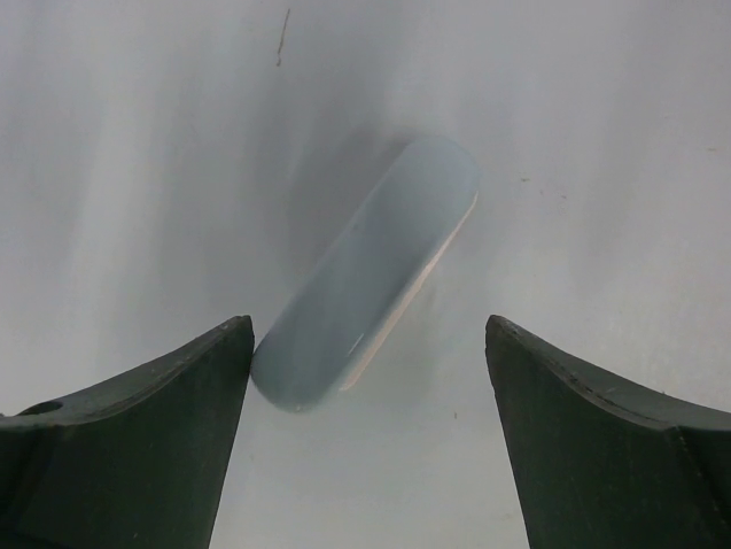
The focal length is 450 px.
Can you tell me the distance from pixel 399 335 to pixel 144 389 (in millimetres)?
115

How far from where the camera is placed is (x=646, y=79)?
0.163 meters

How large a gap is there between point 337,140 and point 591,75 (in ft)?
0.332

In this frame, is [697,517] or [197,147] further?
[197,147]

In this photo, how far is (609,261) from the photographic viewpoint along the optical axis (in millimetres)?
167

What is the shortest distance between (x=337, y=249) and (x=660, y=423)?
0.102 m

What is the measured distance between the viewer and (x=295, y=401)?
13.9 centimetres

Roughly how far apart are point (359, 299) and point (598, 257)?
0.309ft

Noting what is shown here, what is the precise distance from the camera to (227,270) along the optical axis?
0.206m

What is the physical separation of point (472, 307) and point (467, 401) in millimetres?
38

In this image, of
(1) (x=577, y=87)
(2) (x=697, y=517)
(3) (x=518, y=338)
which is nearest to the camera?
(2) (x=697, y=517)

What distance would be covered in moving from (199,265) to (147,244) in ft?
0.099

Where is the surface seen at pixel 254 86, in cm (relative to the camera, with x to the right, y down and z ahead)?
(-5.0, -8.4, 20.1)

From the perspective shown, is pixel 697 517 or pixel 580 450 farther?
pixel 580 450

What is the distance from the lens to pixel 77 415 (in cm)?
7.3

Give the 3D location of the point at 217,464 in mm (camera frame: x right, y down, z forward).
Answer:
(-39, 49, 118)

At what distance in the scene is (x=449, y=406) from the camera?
183 mm

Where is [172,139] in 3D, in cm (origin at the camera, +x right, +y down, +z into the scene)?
(-9.1, -6.4, 21.2)

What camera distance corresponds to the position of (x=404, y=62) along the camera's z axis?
0.184m

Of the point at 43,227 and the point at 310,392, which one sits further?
the point at 43,227

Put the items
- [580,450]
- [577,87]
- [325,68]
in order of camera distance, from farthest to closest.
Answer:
1. [325,68]
2. [577,87]
3. [580,450]

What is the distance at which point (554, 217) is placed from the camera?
0.563ft

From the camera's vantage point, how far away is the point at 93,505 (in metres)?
0.068
